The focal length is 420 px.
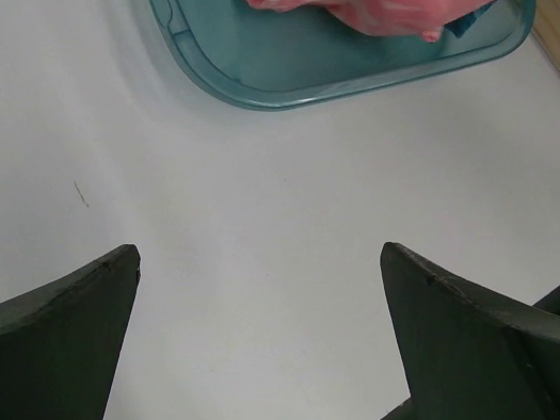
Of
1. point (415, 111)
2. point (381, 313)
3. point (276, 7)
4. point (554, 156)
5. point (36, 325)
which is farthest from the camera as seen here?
point (554, 156)

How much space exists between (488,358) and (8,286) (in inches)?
13.91

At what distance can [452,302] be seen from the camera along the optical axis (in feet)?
0.313

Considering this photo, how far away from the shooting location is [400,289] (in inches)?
5.16

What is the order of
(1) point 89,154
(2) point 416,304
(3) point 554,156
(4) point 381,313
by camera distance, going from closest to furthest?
1. (2) point 416,304
2. (1) point 89,154
3. (4) point 381,313
4. (3) point 554,156

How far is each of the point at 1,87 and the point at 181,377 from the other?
0.289 metres

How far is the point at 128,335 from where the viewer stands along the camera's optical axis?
345mm

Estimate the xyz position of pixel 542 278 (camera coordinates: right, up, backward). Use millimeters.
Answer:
(297, -78, -481)

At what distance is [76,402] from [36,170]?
0.972 ft

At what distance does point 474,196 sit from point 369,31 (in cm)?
21.3

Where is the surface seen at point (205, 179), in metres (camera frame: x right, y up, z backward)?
(-0.069, 0.028, -0.380)

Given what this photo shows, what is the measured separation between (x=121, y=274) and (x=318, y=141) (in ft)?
1.035

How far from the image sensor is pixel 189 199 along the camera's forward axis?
37.4 cm

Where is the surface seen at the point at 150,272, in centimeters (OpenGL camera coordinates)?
(-11.2, -5.4, -35.6)

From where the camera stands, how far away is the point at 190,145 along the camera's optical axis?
1.245ft

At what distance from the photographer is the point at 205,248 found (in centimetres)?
37.2

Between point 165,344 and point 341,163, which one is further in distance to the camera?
point 341,163

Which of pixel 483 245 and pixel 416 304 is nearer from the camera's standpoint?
pixel 416 304

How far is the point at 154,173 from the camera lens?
367mm

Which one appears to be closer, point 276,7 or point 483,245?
point 276,7

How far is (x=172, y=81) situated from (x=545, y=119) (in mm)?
441

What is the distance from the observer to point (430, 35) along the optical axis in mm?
396

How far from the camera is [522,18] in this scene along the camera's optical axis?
41.4 cm
